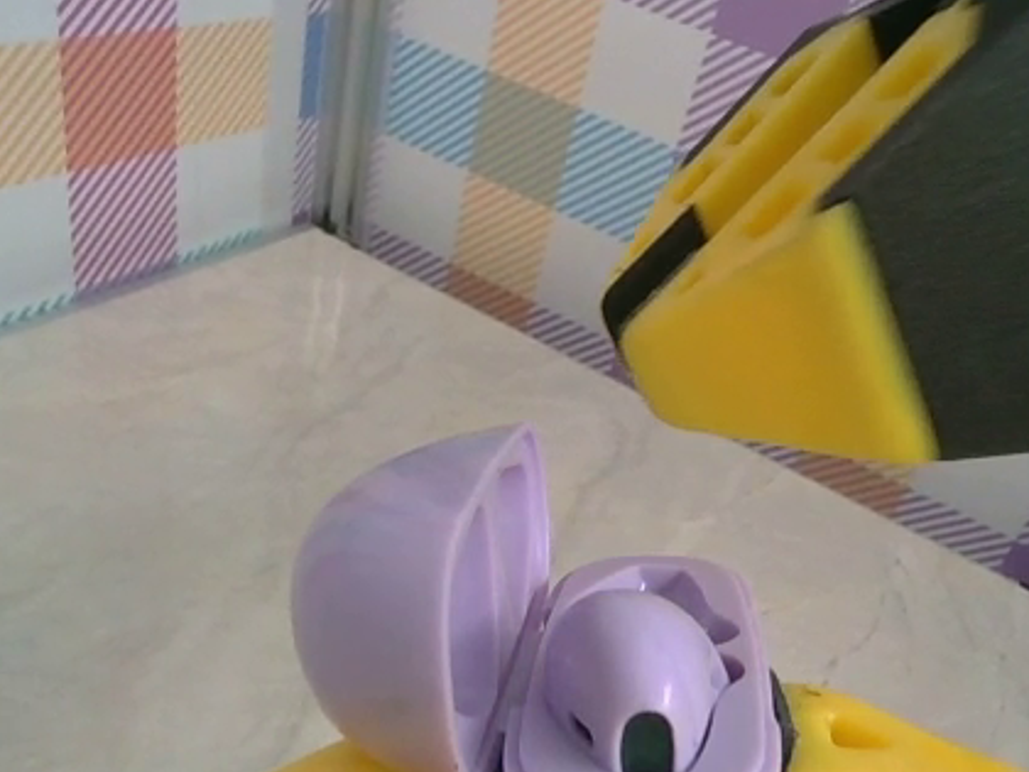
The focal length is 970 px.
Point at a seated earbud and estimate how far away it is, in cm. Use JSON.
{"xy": [635, 672], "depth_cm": 6.5}
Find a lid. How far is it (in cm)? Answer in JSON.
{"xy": [422, 564], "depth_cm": 6.4}
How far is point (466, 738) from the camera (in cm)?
6.5
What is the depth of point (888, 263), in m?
0.108
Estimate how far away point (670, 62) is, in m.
0.712
